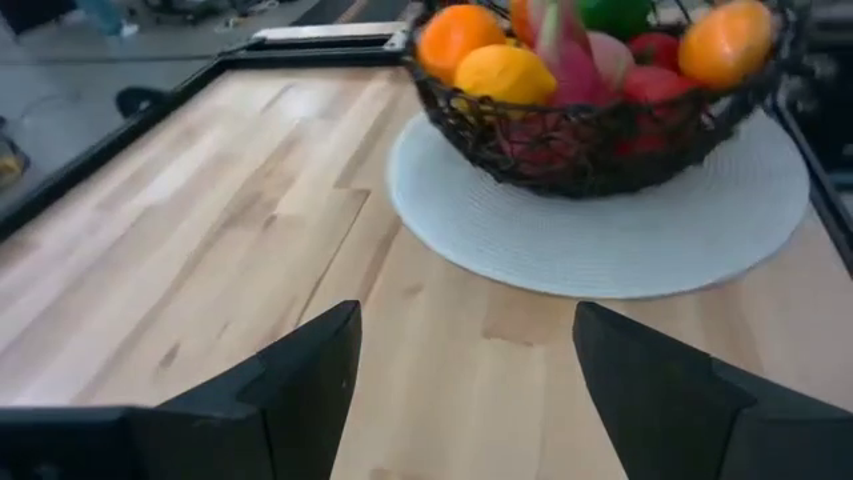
Question: If this photo were printed on thin paper and viewed from the back against a light, which side would the red fruit seen at column 653, row 46 be on, right or left?
Answer: left

Question: A puck slides from the basket seen at column 573, row 151 horizontally toward the right border of the image. Will it go over the image's central vertical line?
Answer: no

Question: Going left to right through the image, is the red fruit seen at column 653, row 46 the first of the red fruit seen at column 653, row 46 and the yellow fruit seen at column 501, row 72 you would count?
Answer: no

